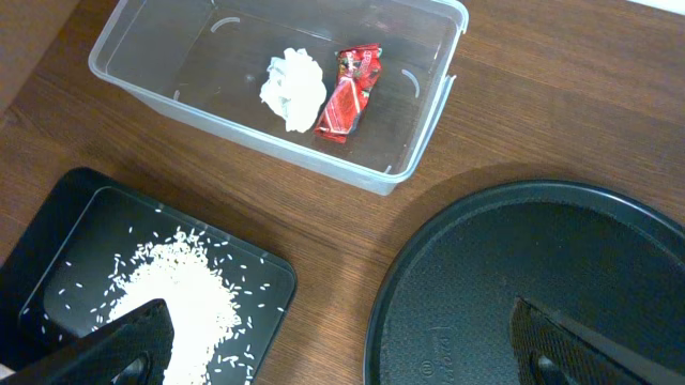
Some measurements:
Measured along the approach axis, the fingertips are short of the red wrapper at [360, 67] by 333 millimeters.
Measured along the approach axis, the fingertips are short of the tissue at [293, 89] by 309 millimeters.
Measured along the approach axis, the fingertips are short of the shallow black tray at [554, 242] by 224 millimeters.
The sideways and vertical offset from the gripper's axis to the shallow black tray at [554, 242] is 216 millimeters to the right and 127 millimeters down.
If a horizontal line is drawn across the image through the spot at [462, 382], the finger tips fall above it.
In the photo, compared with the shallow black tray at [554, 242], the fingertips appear lower.
